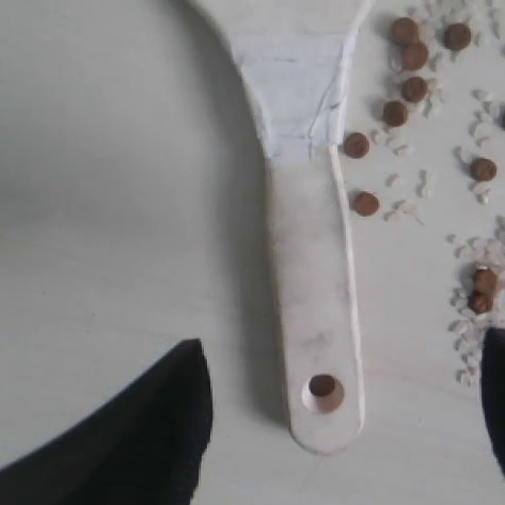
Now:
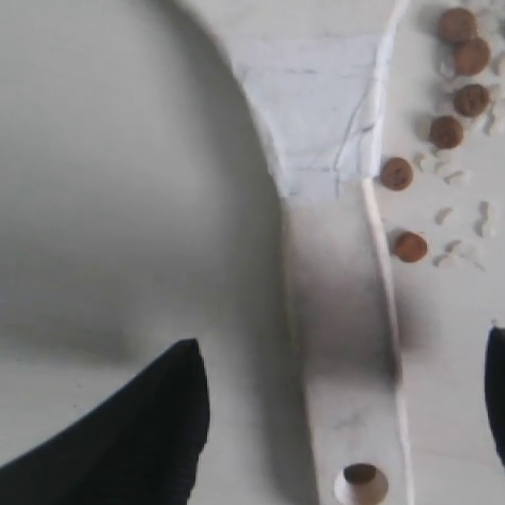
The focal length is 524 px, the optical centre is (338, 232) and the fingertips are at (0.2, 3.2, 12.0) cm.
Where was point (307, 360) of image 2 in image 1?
[283, 288]
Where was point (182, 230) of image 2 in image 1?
[183, 182]
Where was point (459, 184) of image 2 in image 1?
[404, 155]
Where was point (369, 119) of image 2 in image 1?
[336, 98]
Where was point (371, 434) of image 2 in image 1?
[331, 350]
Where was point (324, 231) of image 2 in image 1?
[299, 185]
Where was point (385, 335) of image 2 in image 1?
[345, 271]
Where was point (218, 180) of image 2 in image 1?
[215, 144]
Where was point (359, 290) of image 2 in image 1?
[325, 234]
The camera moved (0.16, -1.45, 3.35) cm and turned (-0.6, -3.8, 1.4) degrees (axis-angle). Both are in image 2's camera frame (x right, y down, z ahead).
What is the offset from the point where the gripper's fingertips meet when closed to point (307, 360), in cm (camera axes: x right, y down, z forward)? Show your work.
In image 1: (283, 288)
Lens distortion: small
Without the rotation = (283, 288) rotated by (0.6, 3.8, -1.4) degrees = (319, 283)
Disparity in y = 283 − 360 = -77 px
Pixels from centre = 283 − 232 = 51 px
Depth = (focal length × move down − pixels from centre × move ahead) ÷ disparity = (524 × (-1.45) − 51 × 3.35) ÷ (-77) = (-759.8 − 170.85) ÷ (-77) = -930.65 ÷ (-77) = 12.1 cm
Right of the camera = (x − centre x) × depth ÷ focal length = (307 − 338) × 12.1 ÷ 524 = -0.7 cm
Down from the camera = (y − centre y) × depth ÷ focal length = (360 − 232) × 12.1 ÷ 524 = 3.0 cm
From the fingertips = (right, down, depth) − fingertips = (-0.7, 3.0, 12.1) − (0.2, 3.2, 12.0) = (-0.9, -0.2, 0.1) cm
If I closed now, would that point be between the fingertips? yes
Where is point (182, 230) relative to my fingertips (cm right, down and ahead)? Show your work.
In image 1: (183, 182)
Lens distortion: small
Without the rotation = (183, 182) rotated by (0.6, 3.8, -1.4) degrees = (219, 181)
Disparity in y = 181 − 230 = -49 px
Pixels from centre = 181 − 232 = -51 px
Depth = (focal length × move down − pixels from centre × move ahead) ÷ disparity = (524 × (-1.45) − (-51) × 3.35) ÷ (-49) = (-759.8 − (-170.85)) ÷ (-49) = -588.95 ÷ (-49) = 12.0 cm
Right of the camera = (x − centre x) × depth ÷ focal length = (182 − 338) × 12.0 ÷ 524 = -3.6 cm
Down from the camera = (y − centre y) × depth ÷ focal length = (230 − 232) × 12.0 ÷ 524 = 0.0 cm
From the fingertips = (right, down, depth) − fingertips = (-3.6, 0.0, 12.0) − (0.2, 3.2, 12.0) = (-3.8, -3.2, 0.0) cm
If I closed now, would that point be between the fingertips? no
